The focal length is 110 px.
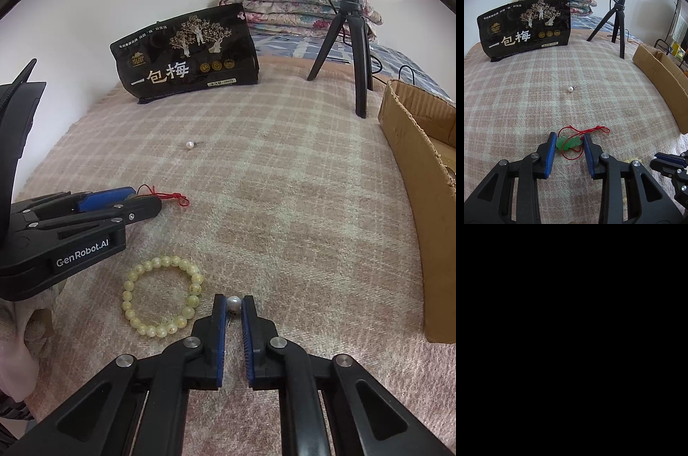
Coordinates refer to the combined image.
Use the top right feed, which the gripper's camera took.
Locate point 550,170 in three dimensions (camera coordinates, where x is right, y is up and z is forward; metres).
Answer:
(-0.020, -0.048, 0.075)

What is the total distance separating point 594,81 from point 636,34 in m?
1.996

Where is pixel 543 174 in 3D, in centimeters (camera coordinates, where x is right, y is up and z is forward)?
(-2.2, -4.6, 6.4)

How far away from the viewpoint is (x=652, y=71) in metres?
0.196

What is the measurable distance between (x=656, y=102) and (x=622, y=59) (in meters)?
0.153

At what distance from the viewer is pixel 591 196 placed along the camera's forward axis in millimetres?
90

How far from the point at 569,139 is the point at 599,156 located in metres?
0.046

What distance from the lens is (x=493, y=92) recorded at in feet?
0.465

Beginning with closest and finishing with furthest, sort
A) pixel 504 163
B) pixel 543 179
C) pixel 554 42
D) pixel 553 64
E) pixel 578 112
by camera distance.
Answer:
pixel 504 163
pixel 543 179
pixel 578 112
pixel 553 64
pixel 554 42

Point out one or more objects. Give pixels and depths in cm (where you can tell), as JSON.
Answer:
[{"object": "black tripod", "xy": [618, 22]}, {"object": "plaid blanket", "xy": [516, 103], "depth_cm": 13.8}, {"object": "green jade pendant", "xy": [568, 142], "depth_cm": 11.5}, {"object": "black snack bag", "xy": [527, 29], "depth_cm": 17.6}]

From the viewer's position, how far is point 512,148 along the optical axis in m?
0.105

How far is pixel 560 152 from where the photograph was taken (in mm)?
112

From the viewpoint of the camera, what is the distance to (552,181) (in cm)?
9.4

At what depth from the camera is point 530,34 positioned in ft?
0.619

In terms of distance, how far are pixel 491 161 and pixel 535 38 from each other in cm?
27.1

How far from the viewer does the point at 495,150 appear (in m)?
0.098

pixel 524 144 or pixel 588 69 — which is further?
pixel 588 69

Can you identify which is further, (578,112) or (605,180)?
(578,112)
